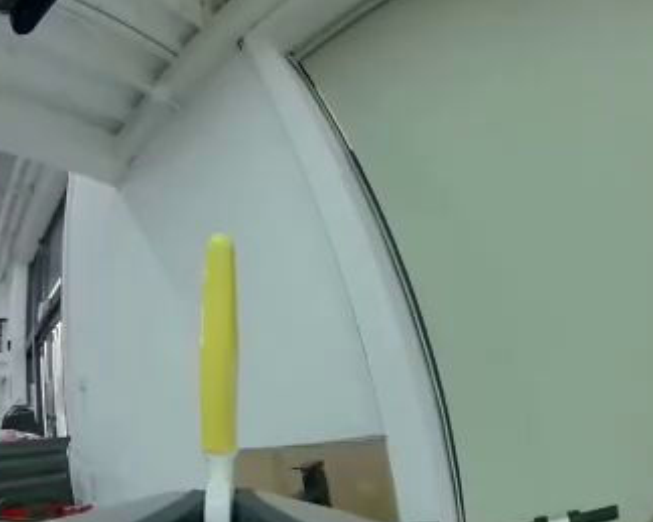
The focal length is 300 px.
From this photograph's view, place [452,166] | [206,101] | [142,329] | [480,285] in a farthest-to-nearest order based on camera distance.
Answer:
[206,101], [142,329], [452,166], [480,285]

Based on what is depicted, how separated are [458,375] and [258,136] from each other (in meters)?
1.04

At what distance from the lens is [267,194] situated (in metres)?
1.07

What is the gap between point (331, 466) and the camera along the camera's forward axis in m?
0.67

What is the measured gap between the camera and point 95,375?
1.34 m

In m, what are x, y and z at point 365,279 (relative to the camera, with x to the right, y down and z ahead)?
(0.097, 0.043, 0.787)

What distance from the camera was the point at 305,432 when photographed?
0.76 metres

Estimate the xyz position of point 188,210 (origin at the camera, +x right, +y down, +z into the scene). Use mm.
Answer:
(-575, -240, 1254)

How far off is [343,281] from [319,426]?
39.8 cm

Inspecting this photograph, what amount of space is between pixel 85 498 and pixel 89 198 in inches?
87.75

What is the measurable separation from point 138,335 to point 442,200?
4.402 ft

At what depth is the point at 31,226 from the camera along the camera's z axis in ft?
11.01

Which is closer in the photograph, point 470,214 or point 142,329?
point 470,214

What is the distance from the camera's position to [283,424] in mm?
796

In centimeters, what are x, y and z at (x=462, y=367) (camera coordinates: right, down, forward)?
(37.7, 26.5, 80.7)

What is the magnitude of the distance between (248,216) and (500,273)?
2.602 feet

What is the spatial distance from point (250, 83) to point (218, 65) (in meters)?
0.34

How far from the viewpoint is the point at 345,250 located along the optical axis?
0.83 m

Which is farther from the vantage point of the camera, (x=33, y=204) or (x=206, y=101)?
(x=33, y=204)

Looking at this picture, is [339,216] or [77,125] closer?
[339,216]

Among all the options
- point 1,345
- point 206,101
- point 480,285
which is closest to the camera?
point 480,285

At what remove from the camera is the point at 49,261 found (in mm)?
3182

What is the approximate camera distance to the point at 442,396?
2.599 feet
